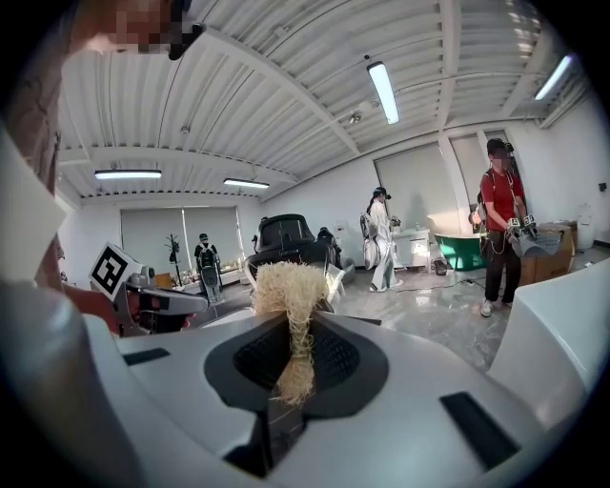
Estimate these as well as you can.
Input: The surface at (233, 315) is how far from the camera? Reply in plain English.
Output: Roughly 0.62 m from the viewpoint.
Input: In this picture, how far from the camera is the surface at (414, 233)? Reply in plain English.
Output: It's about 2.18 m away.
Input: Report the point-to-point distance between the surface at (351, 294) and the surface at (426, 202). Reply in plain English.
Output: 2.45 m
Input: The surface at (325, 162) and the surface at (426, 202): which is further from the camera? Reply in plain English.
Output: The surface at (325, 162) is further away.
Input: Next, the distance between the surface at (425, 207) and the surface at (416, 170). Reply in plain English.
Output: Somewhere around 0.83 m.
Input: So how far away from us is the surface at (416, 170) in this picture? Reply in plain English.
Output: About 2.44 m from the camera.
